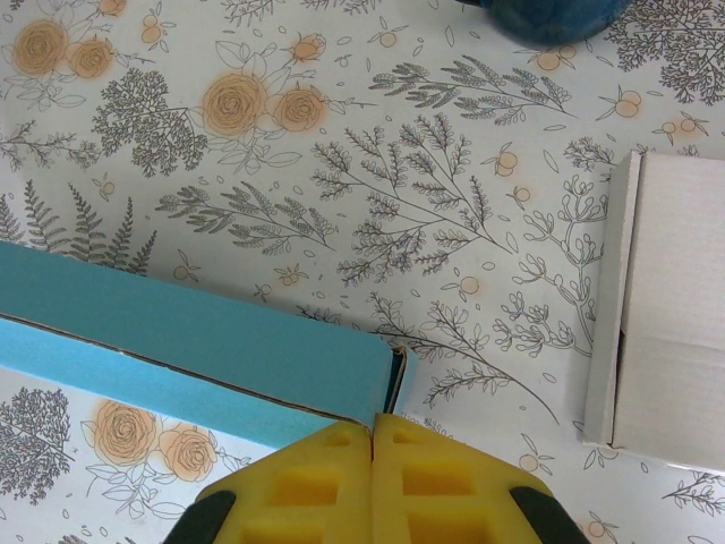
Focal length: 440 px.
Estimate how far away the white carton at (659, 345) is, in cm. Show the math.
Real size: about 12.8 cm
Edge pixels: (653, 458), (670, 155)
Apparent size = sqrt((670 - 653)^2 + (458 - 155)^2) = 303 px
Distance = focal length * real size / apparent size = 440 * 12.8 / 303 = 18.6 cm
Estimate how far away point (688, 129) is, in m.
0.222
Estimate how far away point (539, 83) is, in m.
0.237
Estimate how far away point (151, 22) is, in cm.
27.9
